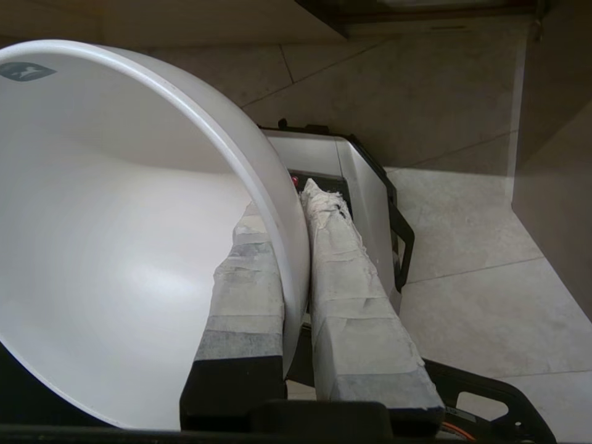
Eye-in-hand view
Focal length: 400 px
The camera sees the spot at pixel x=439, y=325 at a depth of 124.8 cm.
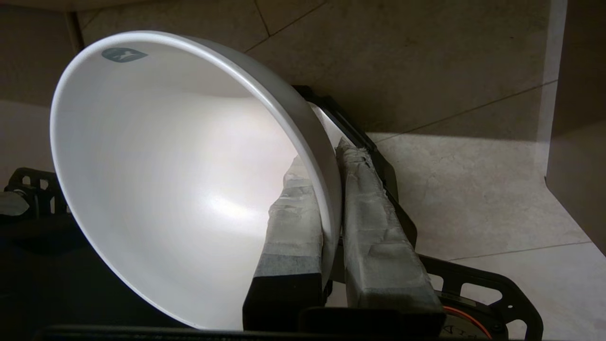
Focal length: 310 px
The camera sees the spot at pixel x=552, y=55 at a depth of 54.6 cm.
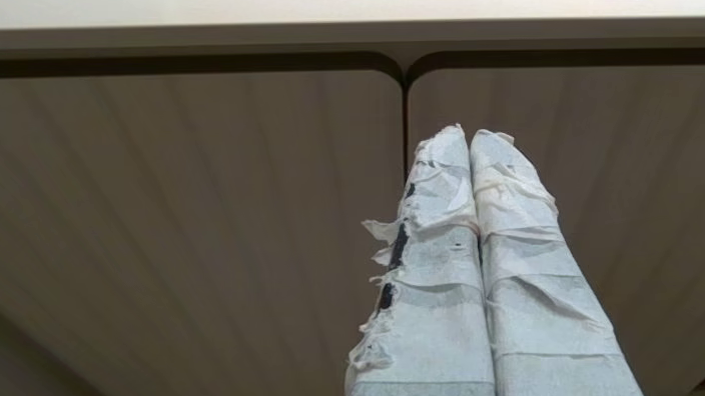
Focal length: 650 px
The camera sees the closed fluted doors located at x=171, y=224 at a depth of 56.1 cm.
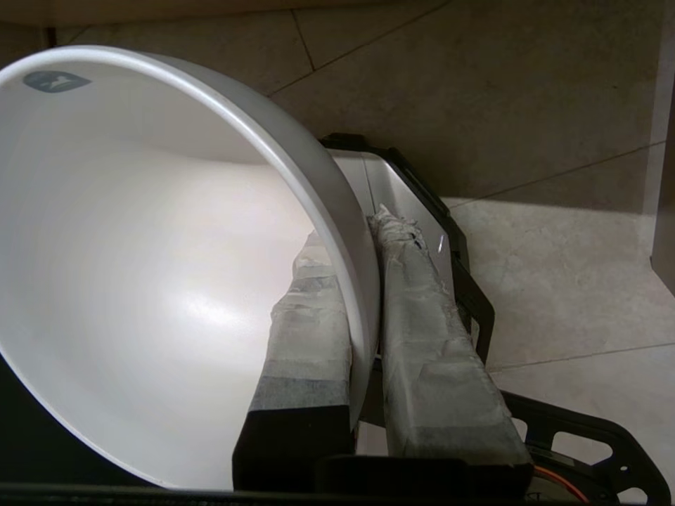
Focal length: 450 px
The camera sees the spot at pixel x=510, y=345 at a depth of 89.8 cm.
